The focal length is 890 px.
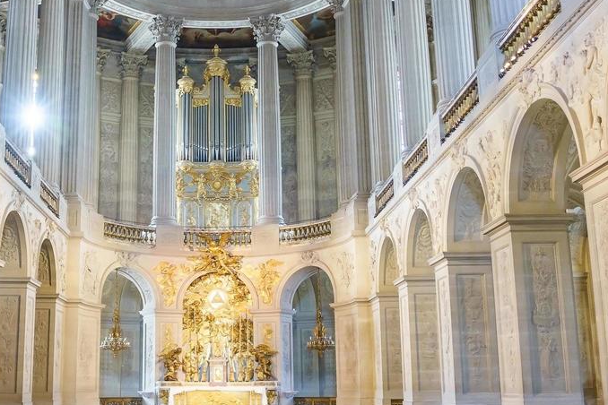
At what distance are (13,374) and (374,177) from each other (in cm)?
1082

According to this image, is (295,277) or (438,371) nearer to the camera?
(438,371)

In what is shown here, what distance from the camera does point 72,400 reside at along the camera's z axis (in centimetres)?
2227

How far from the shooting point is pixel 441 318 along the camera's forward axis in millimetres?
16195

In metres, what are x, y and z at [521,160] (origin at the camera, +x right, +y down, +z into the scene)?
(2.88, -0.57, 12.31)

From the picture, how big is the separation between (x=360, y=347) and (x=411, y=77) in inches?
286

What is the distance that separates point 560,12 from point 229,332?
18.4 meters

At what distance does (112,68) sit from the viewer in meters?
31.9

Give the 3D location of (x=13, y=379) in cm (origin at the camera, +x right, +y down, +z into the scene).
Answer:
(-573, 351, 1727)

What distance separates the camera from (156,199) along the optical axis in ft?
90.2

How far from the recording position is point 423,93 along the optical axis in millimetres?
19973

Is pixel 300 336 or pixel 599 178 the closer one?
pixel 599 178

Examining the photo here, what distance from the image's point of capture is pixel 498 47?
1336 centimetres

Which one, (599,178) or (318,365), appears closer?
(599,178)

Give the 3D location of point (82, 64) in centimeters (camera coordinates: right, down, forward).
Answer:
(-644, -401, 2528)

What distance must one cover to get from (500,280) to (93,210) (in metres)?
15.1

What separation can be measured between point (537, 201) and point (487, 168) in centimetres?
110

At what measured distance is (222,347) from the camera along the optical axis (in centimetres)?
2716

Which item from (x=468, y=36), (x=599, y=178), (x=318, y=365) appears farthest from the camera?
(x=318, y=365)

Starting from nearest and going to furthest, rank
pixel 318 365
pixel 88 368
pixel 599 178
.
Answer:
pixel 599 178 < pixel 88 368 < pixel 318 365

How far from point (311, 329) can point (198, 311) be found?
5859mm

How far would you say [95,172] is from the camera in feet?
89.5

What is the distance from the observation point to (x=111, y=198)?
30.9 m
